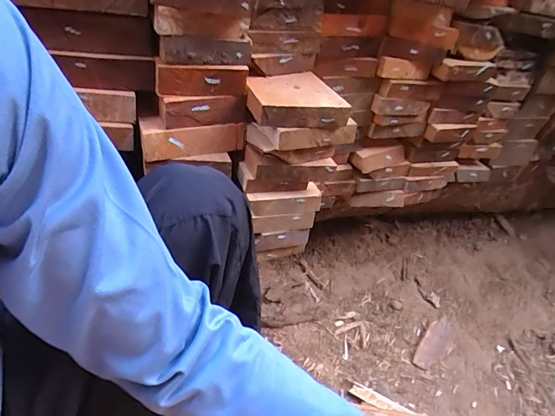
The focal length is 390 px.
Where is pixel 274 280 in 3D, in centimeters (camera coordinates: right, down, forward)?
(-0.9, 16.7, 89.3)

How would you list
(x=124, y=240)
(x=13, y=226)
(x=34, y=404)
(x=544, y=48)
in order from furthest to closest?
(x=544, y=48), (x=34, y=404), (x=124, y=240), (x=13, y=226)

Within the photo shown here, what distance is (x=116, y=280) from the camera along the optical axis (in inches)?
10.04

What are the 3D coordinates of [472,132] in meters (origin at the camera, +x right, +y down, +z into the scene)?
(0.405, -0.157, 0.831)

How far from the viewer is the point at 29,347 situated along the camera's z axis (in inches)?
13.53

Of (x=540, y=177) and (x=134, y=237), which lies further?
(x=540, y=177)

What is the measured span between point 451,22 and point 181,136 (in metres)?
0.51

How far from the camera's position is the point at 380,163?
2.559ft

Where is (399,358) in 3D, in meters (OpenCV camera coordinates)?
(0.254, 0.316, 0.833)

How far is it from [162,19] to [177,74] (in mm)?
68

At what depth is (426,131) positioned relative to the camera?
0.78 m

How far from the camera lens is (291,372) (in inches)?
12.90

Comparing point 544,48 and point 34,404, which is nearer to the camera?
point 34,404

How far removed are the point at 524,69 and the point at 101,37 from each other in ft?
2.62

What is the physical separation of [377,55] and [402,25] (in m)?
0.06

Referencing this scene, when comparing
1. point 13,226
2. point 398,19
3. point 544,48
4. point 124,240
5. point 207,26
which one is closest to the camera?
point 13,226

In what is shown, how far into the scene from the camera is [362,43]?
63.8 centimetres

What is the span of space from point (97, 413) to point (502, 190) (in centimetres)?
110.6

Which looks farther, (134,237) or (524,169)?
(524,169)

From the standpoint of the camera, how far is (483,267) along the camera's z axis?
3.634 ft

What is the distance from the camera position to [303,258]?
3.154 feet

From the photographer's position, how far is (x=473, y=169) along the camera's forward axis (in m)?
0.93

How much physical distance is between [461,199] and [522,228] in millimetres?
269
